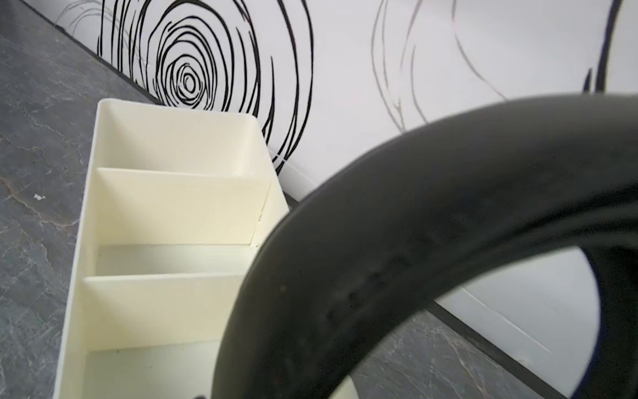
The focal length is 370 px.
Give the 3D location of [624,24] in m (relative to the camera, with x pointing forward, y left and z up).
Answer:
(0.266, -0.178, 0.098)

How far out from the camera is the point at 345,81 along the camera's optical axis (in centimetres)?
35.6

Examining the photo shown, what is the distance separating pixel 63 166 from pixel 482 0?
38.0 centimetres

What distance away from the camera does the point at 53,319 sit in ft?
0.762

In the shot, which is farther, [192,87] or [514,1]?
[192,87]

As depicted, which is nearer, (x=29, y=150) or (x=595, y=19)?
(x=595, y=19)

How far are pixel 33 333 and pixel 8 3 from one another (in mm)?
586

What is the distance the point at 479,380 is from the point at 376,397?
0.083m

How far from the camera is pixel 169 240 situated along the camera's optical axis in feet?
0.937

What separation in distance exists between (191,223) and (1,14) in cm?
53.2

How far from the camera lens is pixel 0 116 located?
1.126 feet

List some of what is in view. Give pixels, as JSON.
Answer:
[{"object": "black coil", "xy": [471, 227]}, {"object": "storage roll", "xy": [264, 314]}]

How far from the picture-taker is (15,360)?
207 millimetres

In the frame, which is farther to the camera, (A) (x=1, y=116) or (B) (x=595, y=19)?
(A) (x=1, y=116)

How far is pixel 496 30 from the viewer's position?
29.4cm

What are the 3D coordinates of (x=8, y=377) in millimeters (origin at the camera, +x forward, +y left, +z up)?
(199, 195, -105)

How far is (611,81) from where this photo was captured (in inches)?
10.96

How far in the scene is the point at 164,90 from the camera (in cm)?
47.4
